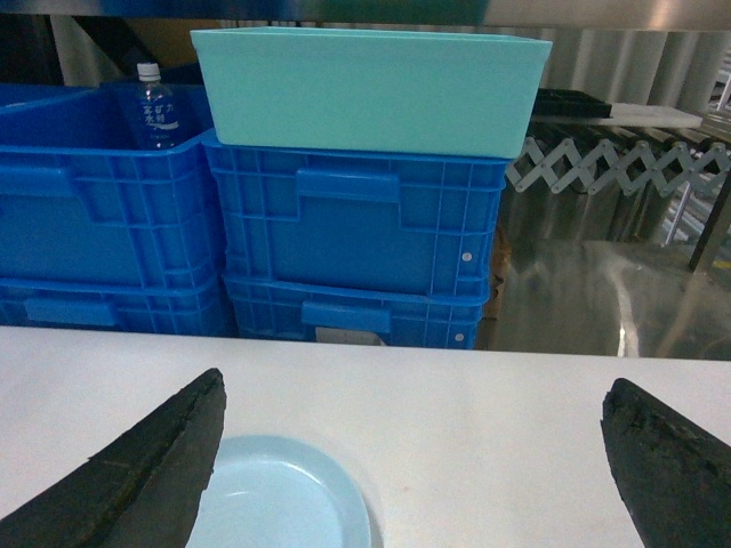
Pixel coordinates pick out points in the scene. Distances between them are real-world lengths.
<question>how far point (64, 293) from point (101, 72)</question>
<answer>1.034 m.</answer>
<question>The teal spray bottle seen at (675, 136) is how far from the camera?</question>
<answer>Not in this picture.</answer>
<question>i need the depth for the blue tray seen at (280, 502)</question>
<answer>0.347 m.</answer>
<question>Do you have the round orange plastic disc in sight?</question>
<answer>No.</answer>
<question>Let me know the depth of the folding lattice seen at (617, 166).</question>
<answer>1.269 m.</answer>
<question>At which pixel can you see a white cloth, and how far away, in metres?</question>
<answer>Not visible.</answer>
